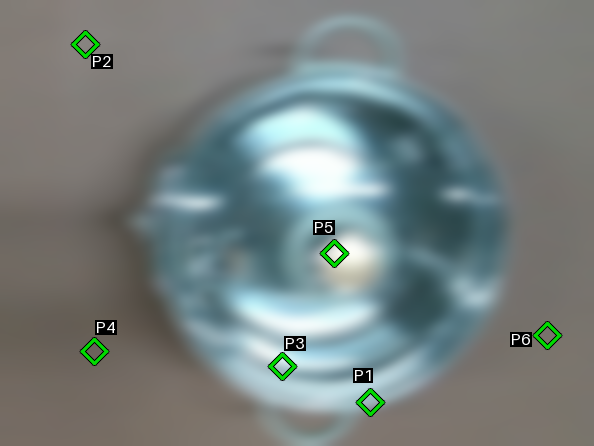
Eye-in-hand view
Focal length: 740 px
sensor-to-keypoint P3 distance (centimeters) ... 56
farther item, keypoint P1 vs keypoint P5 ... keypoint P1
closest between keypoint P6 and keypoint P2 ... keypoint P2
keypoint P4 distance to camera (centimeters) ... 64
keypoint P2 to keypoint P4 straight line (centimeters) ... 27
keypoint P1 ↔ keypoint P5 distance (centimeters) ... 13
